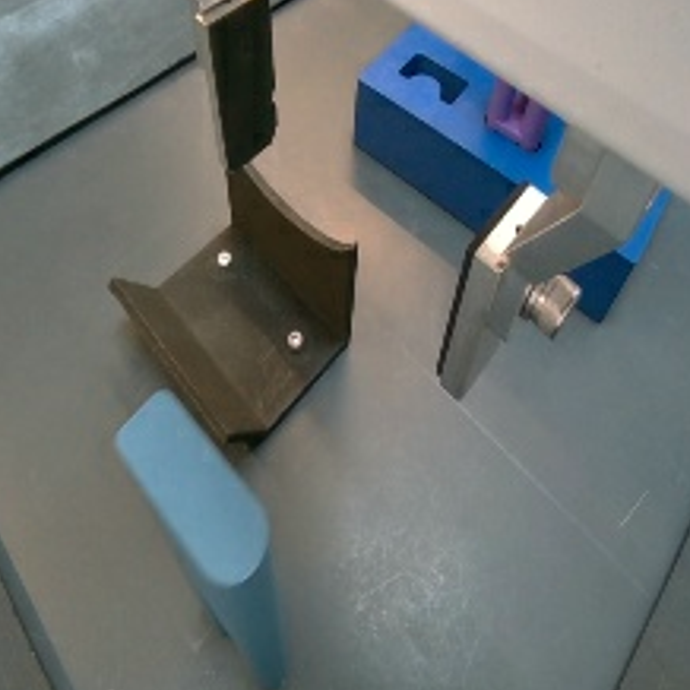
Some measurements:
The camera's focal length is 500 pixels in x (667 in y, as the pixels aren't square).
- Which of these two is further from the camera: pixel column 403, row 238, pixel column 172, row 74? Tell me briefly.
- Pixel column 172, row 74 is deeper.
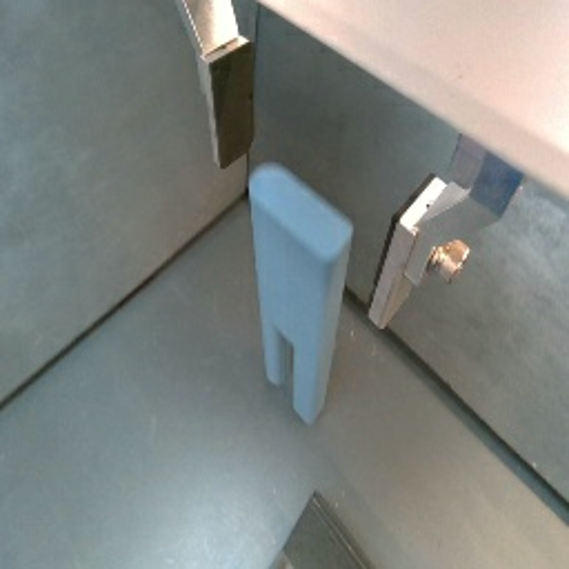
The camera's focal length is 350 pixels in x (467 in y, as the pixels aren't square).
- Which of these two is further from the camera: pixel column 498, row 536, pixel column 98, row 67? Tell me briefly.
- Pixel column 98, row 67 is deeper.
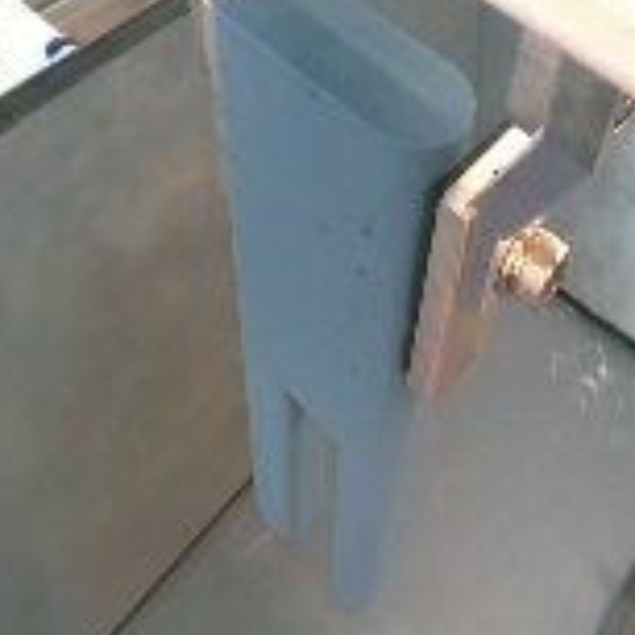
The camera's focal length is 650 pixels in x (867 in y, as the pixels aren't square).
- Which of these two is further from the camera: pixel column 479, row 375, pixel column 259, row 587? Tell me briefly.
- Pixel column 479, row 375 is deeper.
